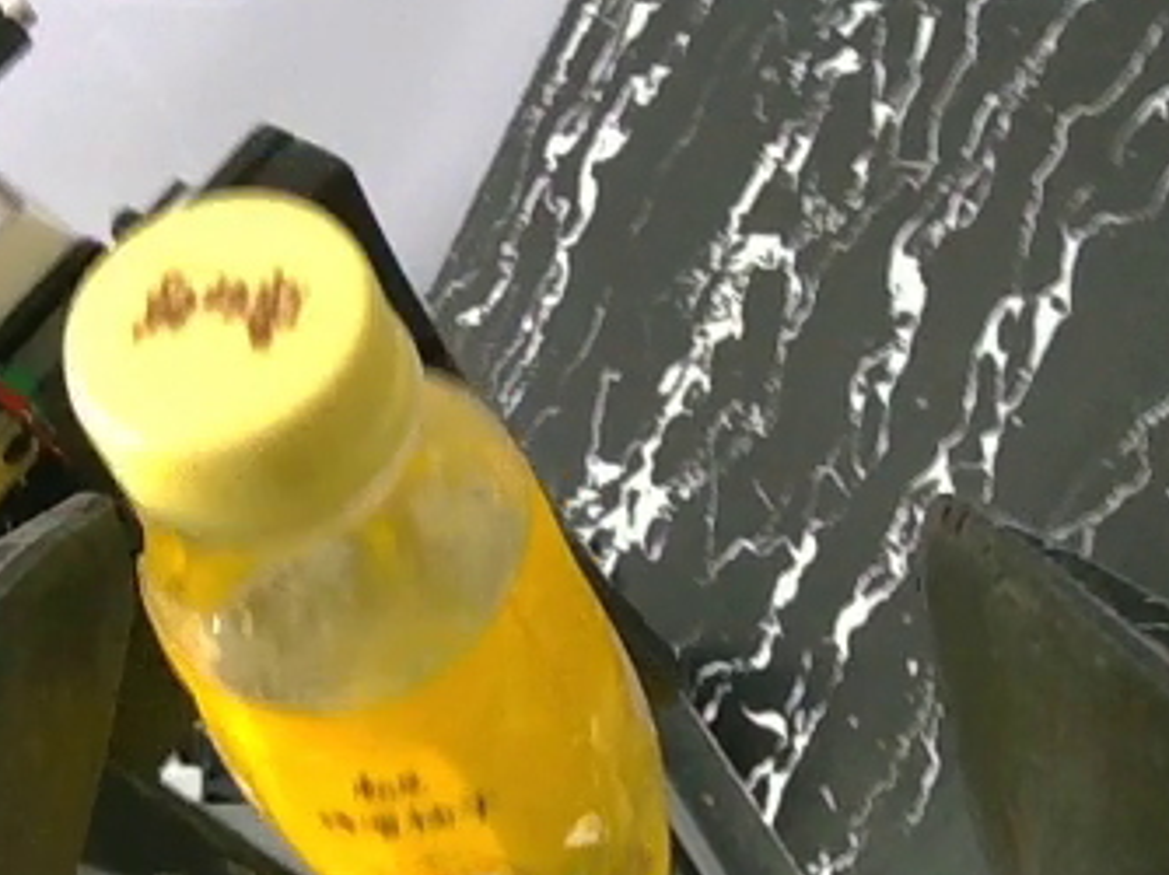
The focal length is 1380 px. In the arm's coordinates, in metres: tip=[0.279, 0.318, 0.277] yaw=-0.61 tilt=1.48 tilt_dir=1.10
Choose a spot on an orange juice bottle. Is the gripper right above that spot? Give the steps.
Orange juice bottle: at (383, 628)
Where the gripper would land: (532, 532)
Error right in the image ≈ -0.016 m
Error up in the image ≈ -0.008 m
Image right, in the arm's axes = (cos(yaw), sin(yaw)) = (cos(-0.61), sin(-0.61)) = (0.820, -0.573)
Image up, in the arm's axes = (-sin(yaw), cos(yaw)) = (0.573, 0.820)
Move = error right × image right + error up × image up = -0.016 × (0.820, -0.573) + (-0.008) × (0.573, 0.820) = (-0.018, 0.003) m
Goal = tip + move = (0.279, 0.318) + (-0.018, 0.003) = (0.261, 0.321) m
Length of the move = √((-0.018)² + 0.003²) = 0.018 m
Lined up (within 0.02 m)? 0.018 < 0.02, so yes
